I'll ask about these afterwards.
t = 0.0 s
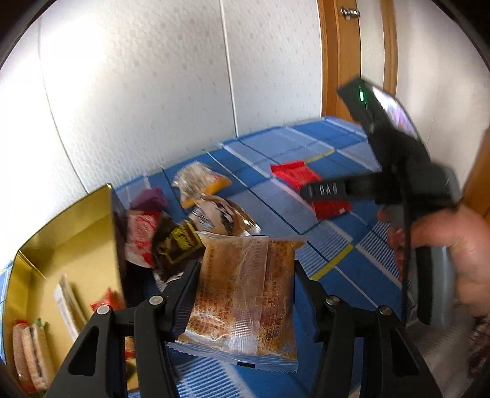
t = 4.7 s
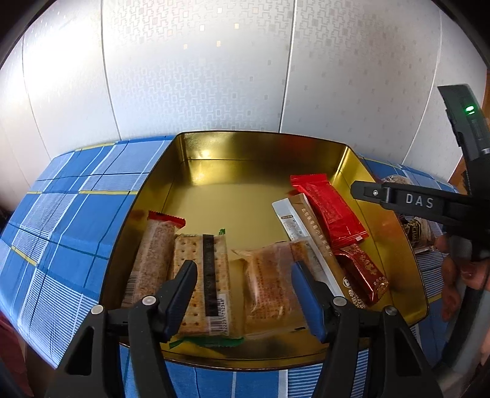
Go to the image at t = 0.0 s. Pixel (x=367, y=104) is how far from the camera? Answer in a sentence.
Relative to the camera, pixel (x=367, y=104) sits at a depth of 9.6 cm.
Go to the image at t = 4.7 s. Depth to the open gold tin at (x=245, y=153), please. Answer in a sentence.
Measured from the camera, the open gold tin at (x=245, y=153) is 28.7 cm away.
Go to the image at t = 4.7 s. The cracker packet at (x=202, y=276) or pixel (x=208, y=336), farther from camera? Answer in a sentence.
Of the cracker packet at (x=202, y=276) and pixel (x=208, y=336), the one sitting further away is the cracker packet at (x=202, y=276).
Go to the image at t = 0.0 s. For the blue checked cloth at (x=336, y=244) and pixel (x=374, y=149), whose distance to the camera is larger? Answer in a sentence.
Checking the blue checked cloth at (x=336, y=244) against pixel (x=374, y=149), the farther from the camera turns out to be the blue checked cloth at (x=336, y=244).
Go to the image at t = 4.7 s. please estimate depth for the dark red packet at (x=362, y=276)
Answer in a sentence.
Seen from the camera, the dark red packet at (x=362, y=276) lies at a depth of 15.6 cm.
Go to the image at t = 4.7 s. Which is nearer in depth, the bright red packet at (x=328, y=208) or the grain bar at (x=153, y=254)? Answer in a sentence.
The nearer to the camera, of the bright red packet at (x=328, y=208) and the grain bar at (x=153, y=254), is the grain bar.
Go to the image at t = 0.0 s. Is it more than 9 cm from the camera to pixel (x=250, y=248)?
yes
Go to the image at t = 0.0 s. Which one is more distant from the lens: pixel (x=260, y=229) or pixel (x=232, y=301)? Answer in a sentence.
Of the pair pixel (x=260, y=229) and pixel (x=232, y=301), the one farther out is pixel (x=260, y=229).
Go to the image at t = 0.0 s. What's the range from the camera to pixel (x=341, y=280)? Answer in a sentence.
Pixel (x=341, y=280) is at a depth of 15.2 cm.
